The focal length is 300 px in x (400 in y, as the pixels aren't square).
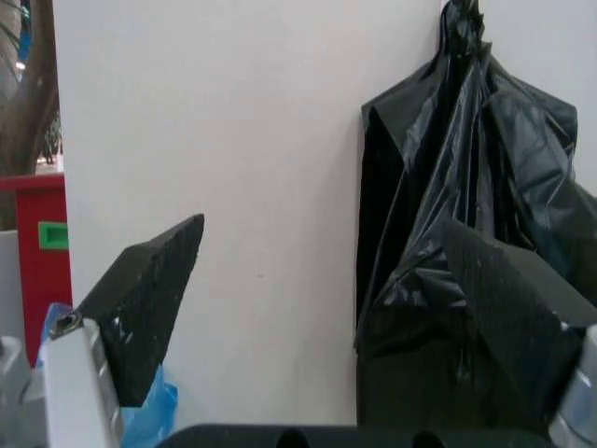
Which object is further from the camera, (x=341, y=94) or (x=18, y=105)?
(x=18, y=105)

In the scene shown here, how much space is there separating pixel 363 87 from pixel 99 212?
16.00 inches

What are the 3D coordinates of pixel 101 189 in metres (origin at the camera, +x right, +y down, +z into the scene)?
(-0.276, -0.039, 0.427)

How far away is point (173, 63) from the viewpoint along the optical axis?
1.362 feet

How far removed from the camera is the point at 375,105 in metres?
0.396

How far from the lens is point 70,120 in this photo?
16.17 inches

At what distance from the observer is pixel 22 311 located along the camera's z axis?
0.603 metres

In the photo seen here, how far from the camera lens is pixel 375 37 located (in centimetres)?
44.0

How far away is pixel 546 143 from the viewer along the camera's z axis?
39.0 centimetres

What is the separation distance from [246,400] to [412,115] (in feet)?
1.348

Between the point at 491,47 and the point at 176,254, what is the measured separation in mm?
506

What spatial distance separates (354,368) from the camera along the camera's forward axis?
0.511 metres

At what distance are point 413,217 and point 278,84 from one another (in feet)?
0.763

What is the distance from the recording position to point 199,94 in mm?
425

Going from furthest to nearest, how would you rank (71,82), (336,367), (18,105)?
1. (18,105)
2. (336,367)
3. (71,82)

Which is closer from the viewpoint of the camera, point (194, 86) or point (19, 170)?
point (194, 86)

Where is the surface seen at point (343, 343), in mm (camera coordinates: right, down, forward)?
(79, 146, 503)

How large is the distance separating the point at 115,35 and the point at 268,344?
397 millimetres

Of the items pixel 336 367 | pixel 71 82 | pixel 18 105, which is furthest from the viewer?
pixel 18 105

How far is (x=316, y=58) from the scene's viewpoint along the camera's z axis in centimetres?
43.6

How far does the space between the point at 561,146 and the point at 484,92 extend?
0.364ft

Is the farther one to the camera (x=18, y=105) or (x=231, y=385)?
(x=18, y=105)

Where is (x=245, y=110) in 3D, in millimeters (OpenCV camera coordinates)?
(-72, -124, 435)
